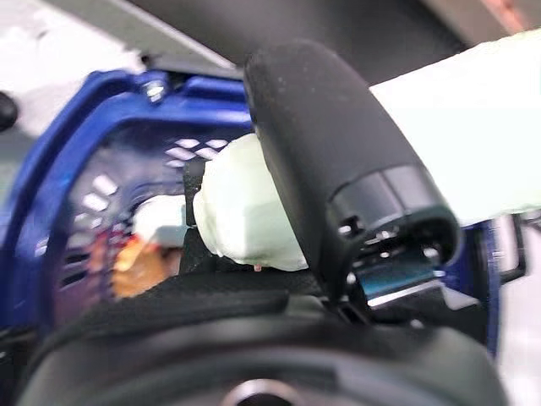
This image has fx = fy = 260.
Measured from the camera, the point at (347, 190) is 5.4 cm away.
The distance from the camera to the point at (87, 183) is 19.0 cm.
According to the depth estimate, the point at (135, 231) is 34.0 cm from the camera.
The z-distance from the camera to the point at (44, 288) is 15.5 cm.
